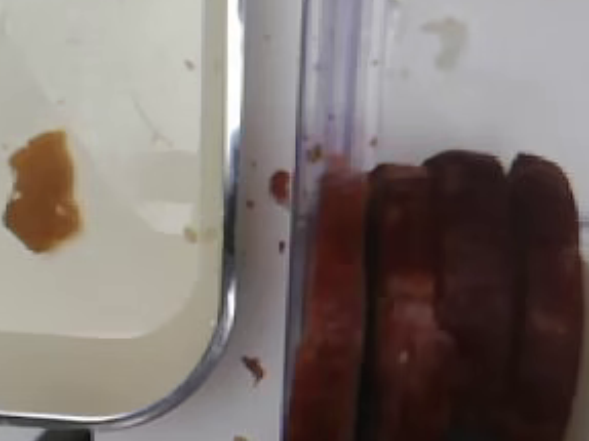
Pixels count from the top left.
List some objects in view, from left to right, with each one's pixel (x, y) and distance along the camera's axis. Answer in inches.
1. brown food crumb: [42, 210], 8.4 in
2. brown food crumb: [280, 185], 8.2 in
3. red sausage: [475, 304], 6.0 in

